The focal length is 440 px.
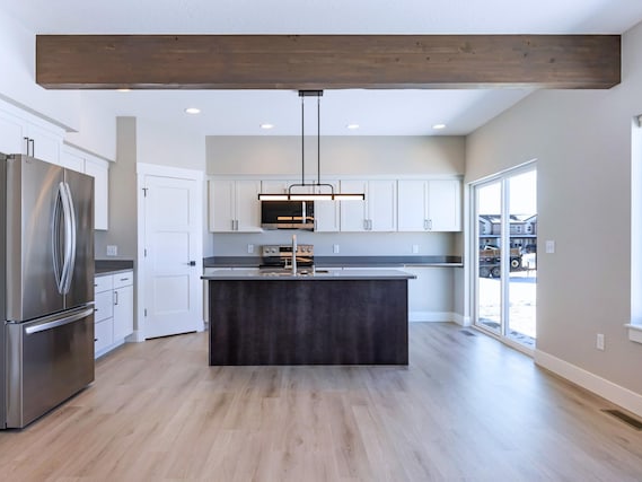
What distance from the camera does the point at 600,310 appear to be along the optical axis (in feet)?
11.2

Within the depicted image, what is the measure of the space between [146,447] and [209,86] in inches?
95.0

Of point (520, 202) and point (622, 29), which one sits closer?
point (622, 29)

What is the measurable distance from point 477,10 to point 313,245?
13.7 feet

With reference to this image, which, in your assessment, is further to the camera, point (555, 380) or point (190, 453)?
point (555, 380)

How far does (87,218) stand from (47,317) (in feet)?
2.71

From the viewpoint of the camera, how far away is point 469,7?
2777 mm

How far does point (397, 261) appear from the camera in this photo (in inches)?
257

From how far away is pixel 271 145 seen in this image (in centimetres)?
615

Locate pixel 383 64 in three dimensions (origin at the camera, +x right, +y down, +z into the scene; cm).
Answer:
(44, -126, 313)

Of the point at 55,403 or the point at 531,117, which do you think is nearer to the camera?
the point at 55,403

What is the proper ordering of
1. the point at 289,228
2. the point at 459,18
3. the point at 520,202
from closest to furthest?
the point at 459,18 < the point at 520,202 < the point at 289,228

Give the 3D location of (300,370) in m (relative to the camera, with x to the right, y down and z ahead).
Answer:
(-0.19, 1.20, 4.04)

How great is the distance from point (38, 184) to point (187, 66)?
4.20ft

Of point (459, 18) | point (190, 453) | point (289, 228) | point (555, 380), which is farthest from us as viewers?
point (289, 228)

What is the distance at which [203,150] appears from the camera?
5.98 meters

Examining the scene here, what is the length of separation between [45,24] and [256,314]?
2.82 meters

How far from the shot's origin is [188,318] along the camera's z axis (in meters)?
5.67

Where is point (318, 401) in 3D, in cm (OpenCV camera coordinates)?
(-2, 120, 325)

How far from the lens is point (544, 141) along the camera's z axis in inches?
164

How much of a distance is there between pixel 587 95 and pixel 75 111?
4288mm

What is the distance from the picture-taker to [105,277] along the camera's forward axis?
14.6ft

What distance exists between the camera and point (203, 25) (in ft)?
9.71
